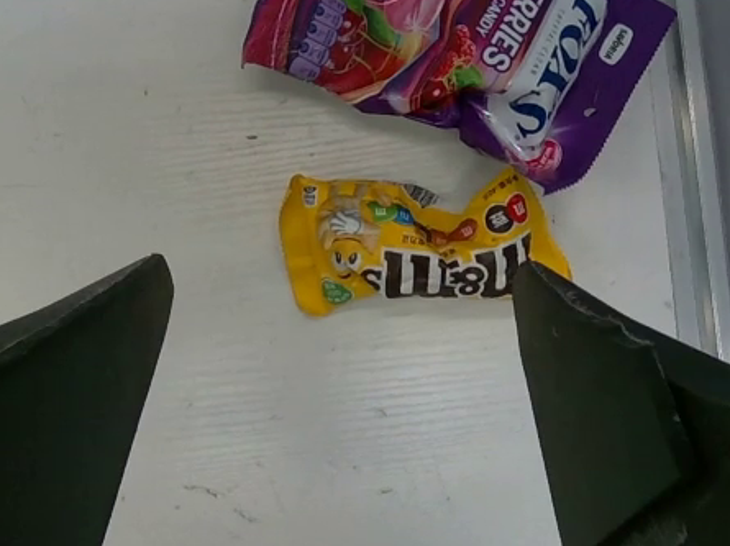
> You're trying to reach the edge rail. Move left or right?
right
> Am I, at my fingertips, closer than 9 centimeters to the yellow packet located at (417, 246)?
no
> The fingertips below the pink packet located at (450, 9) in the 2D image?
yes
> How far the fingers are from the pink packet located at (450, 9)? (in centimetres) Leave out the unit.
14.7
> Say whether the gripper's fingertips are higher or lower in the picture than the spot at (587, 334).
higher
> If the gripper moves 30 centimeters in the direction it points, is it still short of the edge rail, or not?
no
